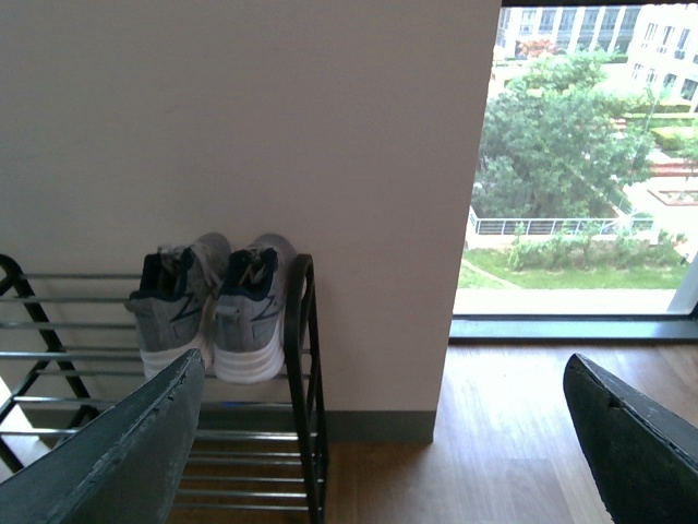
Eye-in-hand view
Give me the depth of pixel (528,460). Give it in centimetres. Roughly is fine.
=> 94 centimetres.
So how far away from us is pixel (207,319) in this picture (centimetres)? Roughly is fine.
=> 53 centimetres.
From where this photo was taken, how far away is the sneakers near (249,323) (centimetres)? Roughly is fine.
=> 46 centimetres.
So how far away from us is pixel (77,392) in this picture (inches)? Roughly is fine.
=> 30 inches.
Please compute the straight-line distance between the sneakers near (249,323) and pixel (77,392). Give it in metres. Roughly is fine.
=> 0.50 metres.
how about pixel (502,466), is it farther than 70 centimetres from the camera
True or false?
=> True.
